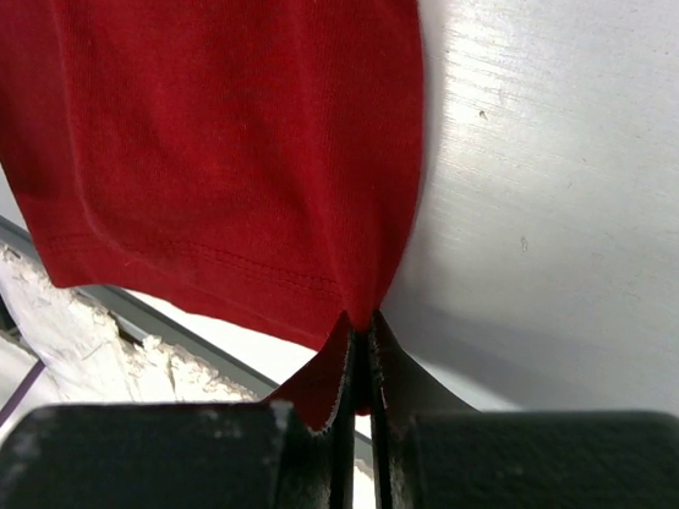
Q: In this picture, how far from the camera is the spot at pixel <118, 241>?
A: 0.184 meters.
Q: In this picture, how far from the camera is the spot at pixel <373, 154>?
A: 0.116 meters.
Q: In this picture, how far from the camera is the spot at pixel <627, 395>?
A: 0.113 meters.
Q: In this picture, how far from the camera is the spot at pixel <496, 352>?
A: 0.130 meters.
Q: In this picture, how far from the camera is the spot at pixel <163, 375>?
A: 0.244 meters.
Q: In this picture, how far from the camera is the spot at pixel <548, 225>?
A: 0.105 meters.
